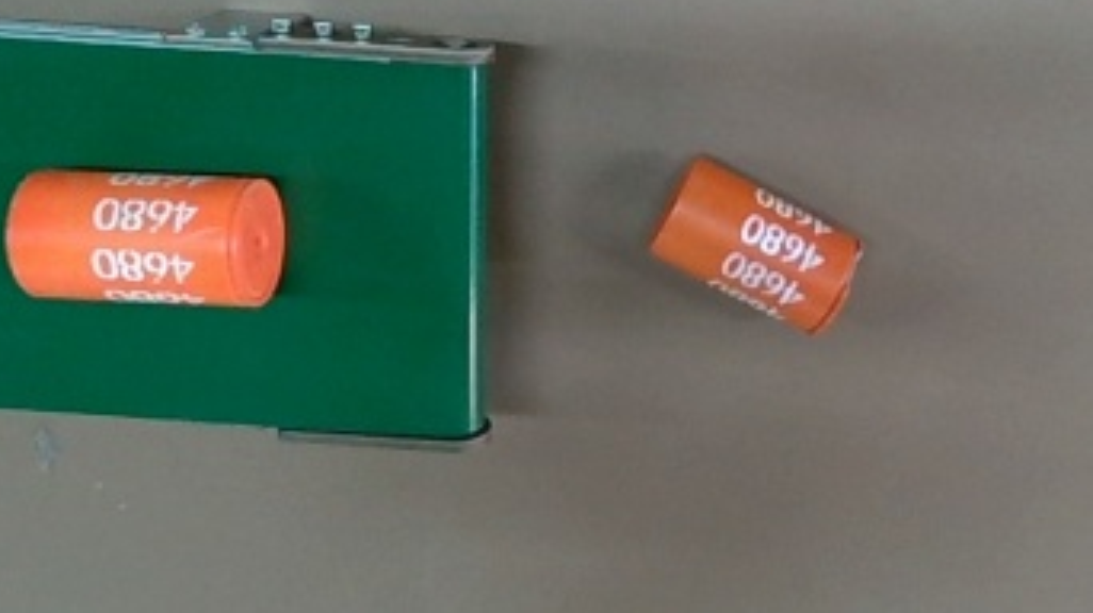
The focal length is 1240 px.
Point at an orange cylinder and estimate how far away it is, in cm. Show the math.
Pixel: (129, 237)
Endpoints: (144, 303), (149, 175)
Span in pixels = sqrt((149 - 144)**2 + (303 - 175)**2) = 128 px
Physical span ~ 4.6 cm
Distance = focal length * physical span / span in pixels = 1240 * 4.6 / 128 = 44.6 cm
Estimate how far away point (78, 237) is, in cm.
43.1
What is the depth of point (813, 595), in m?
0.600
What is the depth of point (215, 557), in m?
0.592
